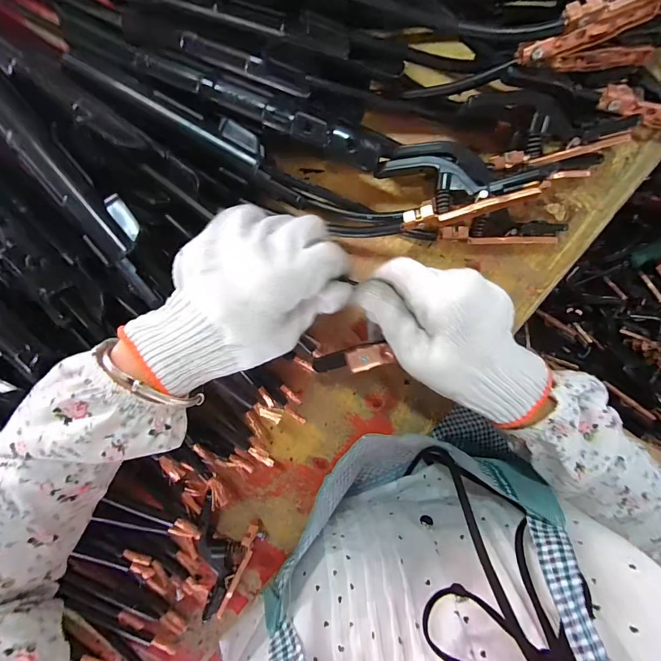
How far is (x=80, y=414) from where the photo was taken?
0.660 ft

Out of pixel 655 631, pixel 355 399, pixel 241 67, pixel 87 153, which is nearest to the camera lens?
pixel 655 631

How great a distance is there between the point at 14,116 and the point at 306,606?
0.357 meters

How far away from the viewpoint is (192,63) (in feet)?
0.904

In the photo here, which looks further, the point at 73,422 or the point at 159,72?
the point at 159,72

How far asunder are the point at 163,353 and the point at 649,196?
61.9 cm

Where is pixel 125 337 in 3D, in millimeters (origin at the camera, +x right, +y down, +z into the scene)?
(-122, 4, 217)

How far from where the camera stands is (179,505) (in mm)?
337

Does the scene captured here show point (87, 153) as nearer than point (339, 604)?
No

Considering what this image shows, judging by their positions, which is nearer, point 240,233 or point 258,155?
point 240,233

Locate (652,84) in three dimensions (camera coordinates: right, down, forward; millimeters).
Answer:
(251, -192, 286)

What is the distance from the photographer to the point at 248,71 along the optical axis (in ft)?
0.898

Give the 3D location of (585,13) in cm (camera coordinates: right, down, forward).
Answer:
(16.4, -20.4, 23.5)

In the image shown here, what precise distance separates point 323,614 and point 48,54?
1.396 ft

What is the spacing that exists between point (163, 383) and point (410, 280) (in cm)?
15.7

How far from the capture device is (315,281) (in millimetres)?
222

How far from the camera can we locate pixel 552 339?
1.804ft

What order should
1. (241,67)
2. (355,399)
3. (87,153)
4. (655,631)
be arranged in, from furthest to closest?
(355,399)
(241,67)
(87,153)
(655,631)

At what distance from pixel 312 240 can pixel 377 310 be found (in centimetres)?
6.0

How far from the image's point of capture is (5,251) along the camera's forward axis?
23.0 centimetres

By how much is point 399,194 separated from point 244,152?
13.6 cm

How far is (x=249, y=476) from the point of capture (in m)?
0.344

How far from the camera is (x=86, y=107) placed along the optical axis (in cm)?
25.1
